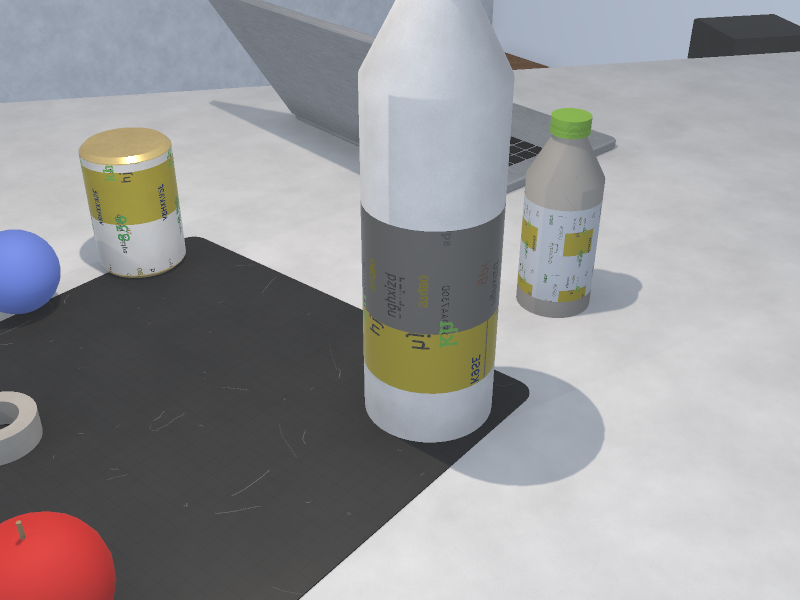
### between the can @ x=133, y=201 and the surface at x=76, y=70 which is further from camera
The surface at x=76, y=70.

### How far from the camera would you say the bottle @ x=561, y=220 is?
68.7 centimetres, roughly.

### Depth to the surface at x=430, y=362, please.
Somewhere near 56.7 centimetres.

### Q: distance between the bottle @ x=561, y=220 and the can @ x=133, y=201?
Approximately 34.1 centimetres.

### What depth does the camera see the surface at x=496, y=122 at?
Roughly 50.1 centimetres from the viewpoint.

